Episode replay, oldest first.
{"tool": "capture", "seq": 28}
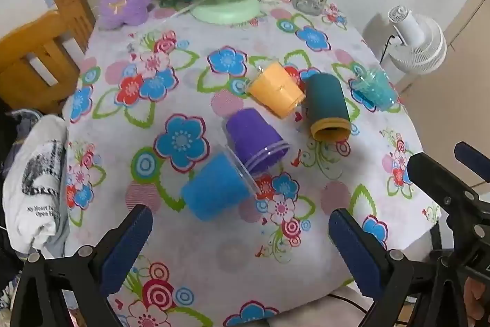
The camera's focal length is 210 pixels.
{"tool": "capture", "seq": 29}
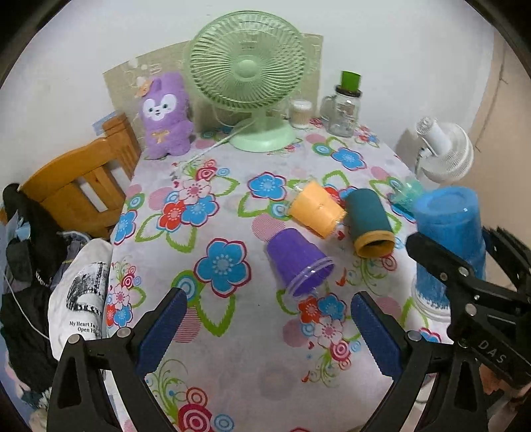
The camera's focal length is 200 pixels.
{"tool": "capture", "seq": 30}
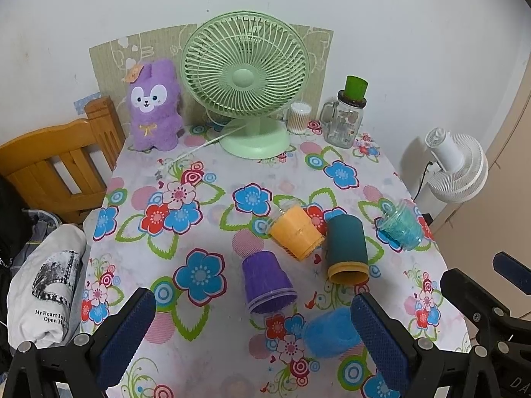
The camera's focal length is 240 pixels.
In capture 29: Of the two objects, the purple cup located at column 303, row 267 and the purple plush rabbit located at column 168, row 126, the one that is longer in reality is the purple plush rabbit.
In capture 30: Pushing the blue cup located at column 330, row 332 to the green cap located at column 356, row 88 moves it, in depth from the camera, farther
